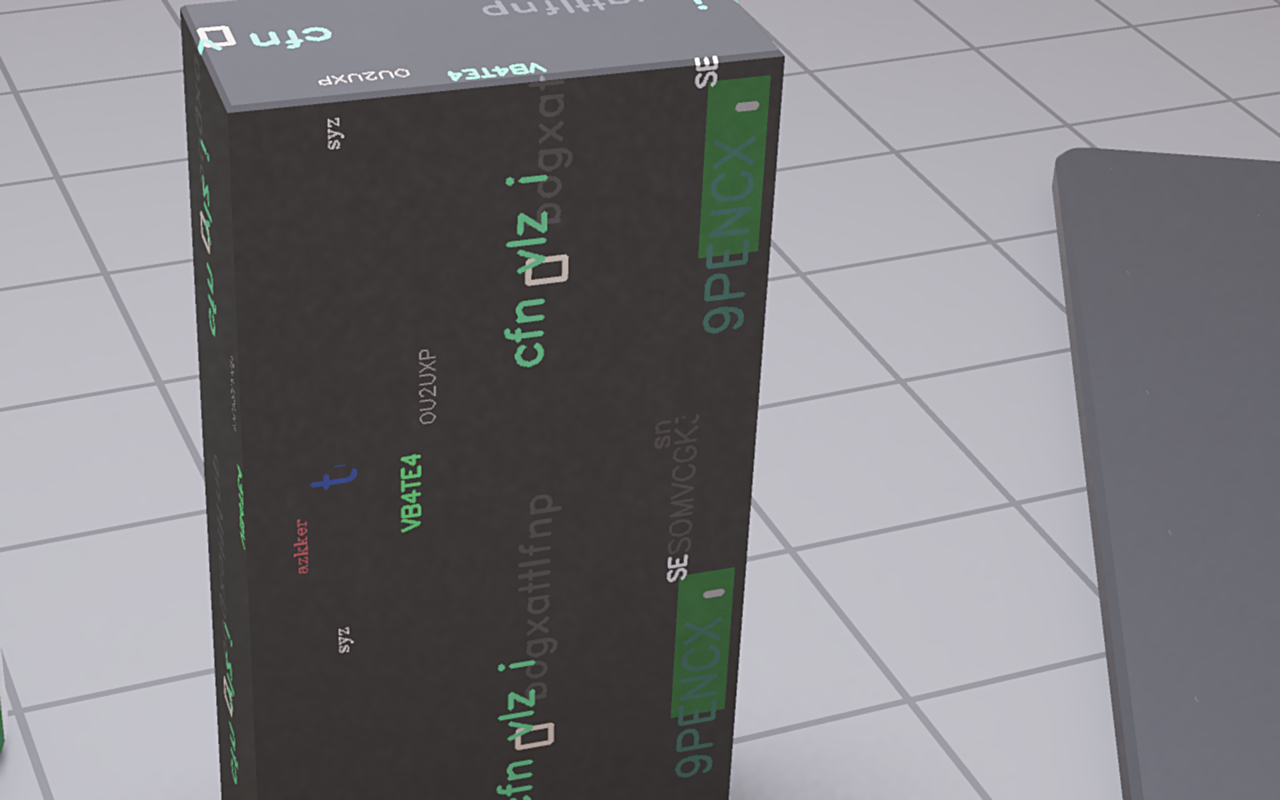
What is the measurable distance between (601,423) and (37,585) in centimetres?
19.0

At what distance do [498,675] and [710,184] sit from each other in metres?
0.101

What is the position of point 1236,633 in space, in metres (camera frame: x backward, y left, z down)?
(-0.579, -0.129, 0.050)

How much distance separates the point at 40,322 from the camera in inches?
27.33

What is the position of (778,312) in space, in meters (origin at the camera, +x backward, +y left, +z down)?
(-0.715, -0.037, -0.023)

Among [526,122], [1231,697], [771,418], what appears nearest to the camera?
[526,122]

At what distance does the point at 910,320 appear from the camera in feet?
2.342

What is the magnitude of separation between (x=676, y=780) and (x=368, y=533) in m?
0.089

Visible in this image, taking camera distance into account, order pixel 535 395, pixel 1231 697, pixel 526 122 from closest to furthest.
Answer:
pixel 526 122 < pixel 535 395 < pixel 1231 697

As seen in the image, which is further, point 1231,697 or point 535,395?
point 1231,697

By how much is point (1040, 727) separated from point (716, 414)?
0.461ft

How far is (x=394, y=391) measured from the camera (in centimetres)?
44.4

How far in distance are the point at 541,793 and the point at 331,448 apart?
0.298ft

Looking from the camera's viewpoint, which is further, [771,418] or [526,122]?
[771,418]

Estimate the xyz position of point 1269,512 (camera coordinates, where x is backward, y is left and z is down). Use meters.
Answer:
(-0.620, -0.145, 0.026)

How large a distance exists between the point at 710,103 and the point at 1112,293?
0.295 meters

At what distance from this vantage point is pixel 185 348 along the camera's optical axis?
686 mm

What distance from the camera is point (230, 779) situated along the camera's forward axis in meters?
0.511

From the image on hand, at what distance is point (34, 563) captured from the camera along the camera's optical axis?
0.604m

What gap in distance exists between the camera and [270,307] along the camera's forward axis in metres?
0.428

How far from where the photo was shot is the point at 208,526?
49.2 centimetres

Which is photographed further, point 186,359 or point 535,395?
point 186,359

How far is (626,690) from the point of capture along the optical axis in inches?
19.42
